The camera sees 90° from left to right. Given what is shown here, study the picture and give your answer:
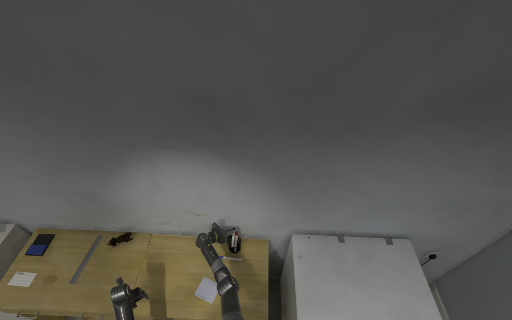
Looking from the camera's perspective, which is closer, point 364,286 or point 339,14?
point 339,14

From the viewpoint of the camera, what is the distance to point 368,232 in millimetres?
1627

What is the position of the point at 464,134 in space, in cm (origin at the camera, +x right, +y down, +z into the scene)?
(83.5, -10.2, 102.7)

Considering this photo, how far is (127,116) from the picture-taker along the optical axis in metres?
1.023

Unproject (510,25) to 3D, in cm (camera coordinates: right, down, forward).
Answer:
(72.8, -38.5, 73.4)

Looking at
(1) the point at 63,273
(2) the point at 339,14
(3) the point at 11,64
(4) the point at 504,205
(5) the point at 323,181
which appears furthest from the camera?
(1) the point at 63,273

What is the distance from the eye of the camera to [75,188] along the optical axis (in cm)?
139.4

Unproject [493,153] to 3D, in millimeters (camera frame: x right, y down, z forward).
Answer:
(1015, -28, 1096)

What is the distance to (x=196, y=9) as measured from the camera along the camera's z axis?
0.734m

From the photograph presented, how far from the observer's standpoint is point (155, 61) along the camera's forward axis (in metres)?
0.851

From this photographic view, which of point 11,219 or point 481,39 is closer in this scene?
point 481,39

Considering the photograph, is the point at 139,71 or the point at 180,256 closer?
the point at 139,71

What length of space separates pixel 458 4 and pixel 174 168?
1.188 m

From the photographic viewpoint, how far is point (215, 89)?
920 mm

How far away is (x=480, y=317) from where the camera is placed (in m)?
1.729

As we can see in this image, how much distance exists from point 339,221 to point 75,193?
152.3 cm

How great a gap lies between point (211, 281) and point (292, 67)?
129.1 centimetres

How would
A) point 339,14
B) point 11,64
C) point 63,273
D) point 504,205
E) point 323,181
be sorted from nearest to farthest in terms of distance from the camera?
1. point 339,14
2. point 11,64
3. point 323,181
4. point 504,205
5. point 63,273

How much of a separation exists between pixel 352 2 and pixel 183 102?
636mm

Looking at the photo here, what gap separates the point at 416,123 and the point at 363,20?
48.2 centimetres

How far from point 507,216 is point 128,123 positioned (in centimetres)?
202.6

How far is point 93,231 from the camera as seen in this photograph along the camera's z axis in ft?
5.679

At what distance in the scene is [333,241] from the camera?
1619 millimetres
